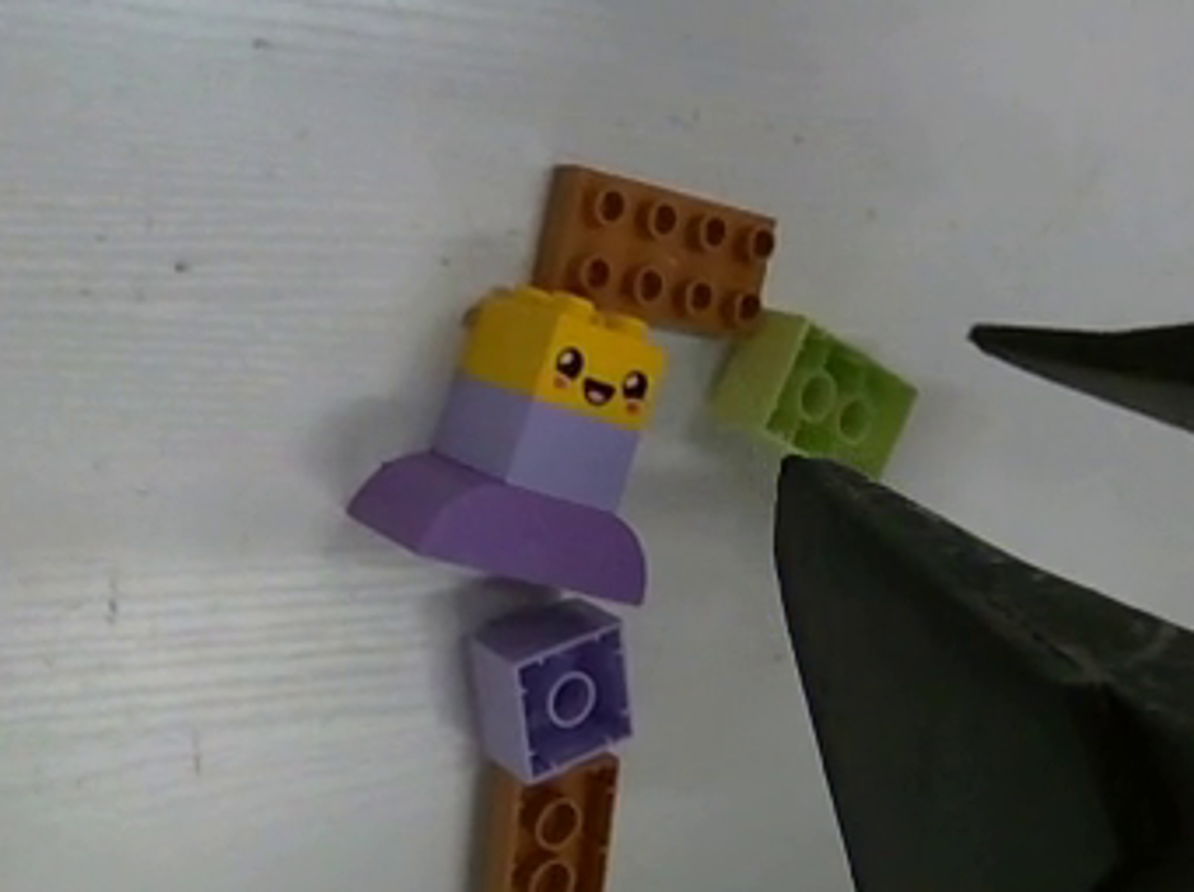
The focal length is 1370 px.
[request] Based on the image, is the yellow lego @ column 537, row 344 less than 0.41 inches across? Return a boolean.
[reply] false
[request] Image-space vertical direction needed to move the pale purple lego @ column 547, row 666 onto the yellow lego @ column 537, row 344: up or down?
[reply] up
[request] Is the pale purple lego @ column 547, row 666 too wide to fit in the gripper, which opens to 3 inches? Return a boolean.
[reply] false
